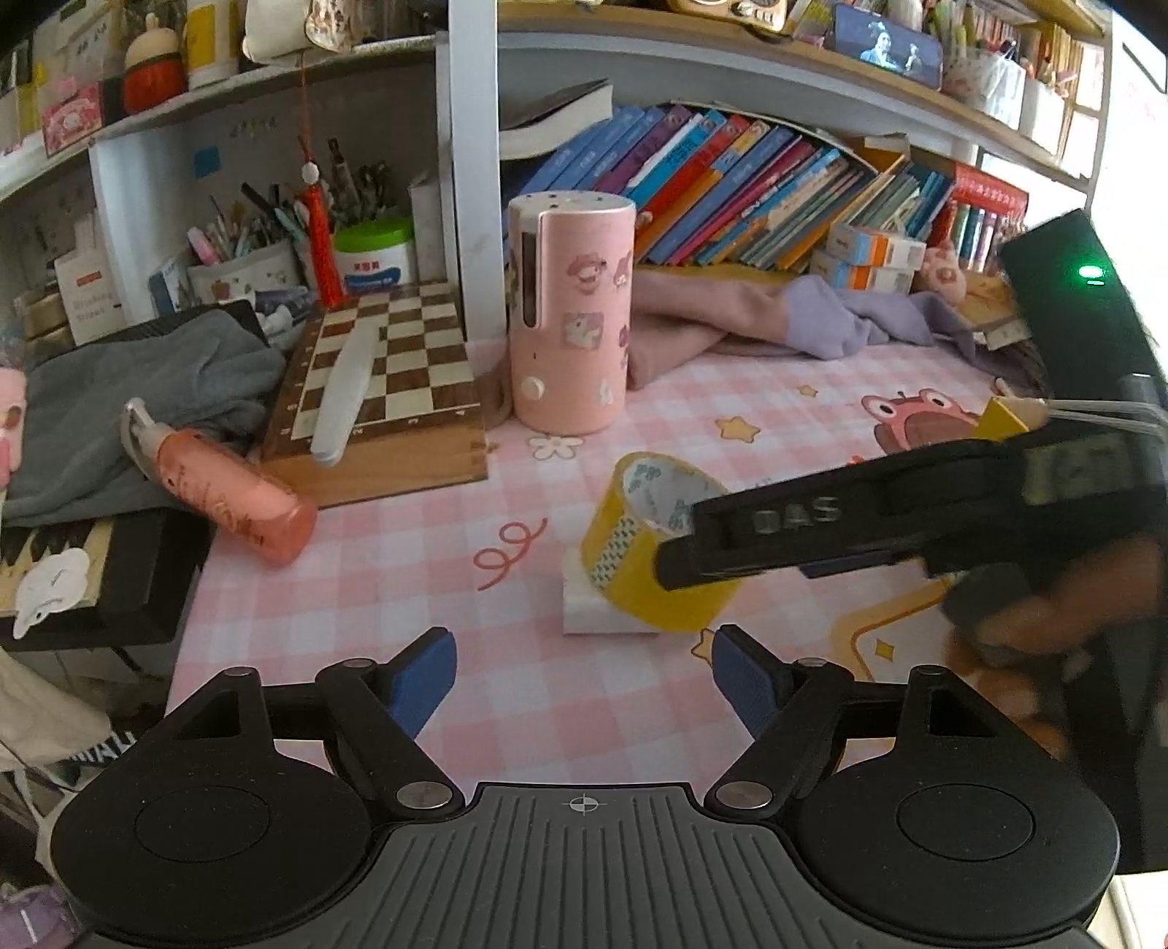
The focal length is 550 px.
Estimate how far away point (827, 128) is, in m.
0.601
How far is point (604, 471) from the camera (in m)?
0.366
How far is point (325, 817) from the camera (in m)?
0.052
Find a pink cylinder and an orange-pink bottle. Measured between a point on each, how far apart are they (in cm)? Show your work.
Pink cylinder: at (569, 241), depth ≈ 29.9 cm
Orange-pink bottle: at (192, 466), depth ≈ 26.5 cm
Gap across the image ≈ 26.3 cm
Depth gap = 29.9 - 26.5 = 3.4 cm
Total distance = √(gap across the image² + depth gap²) = √(26.3² + 3.4²) = 26.5 cm
